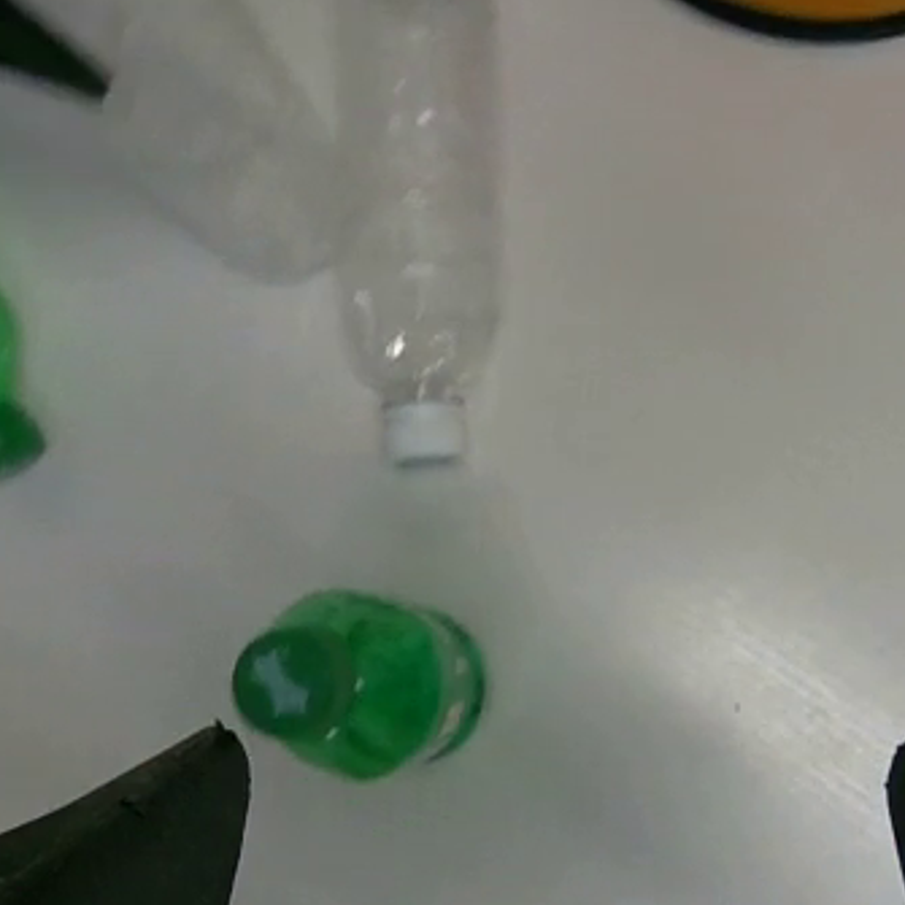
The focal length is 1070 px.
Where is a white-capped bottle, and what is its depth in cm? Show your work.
Location: (420, 260)
Edges: (347, 199), (498, 199)
Span in pixels = 498 − 347 = 151 px
Physical span ≈ 6.5 cm
Depth = focal length × physical span / span in pixels = 1070 × 6.5 / 151 = 46.1 cm
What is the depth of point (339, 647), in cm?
28.4
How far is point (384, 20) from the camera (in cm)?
45.5
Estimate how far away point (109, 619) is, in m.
0.442
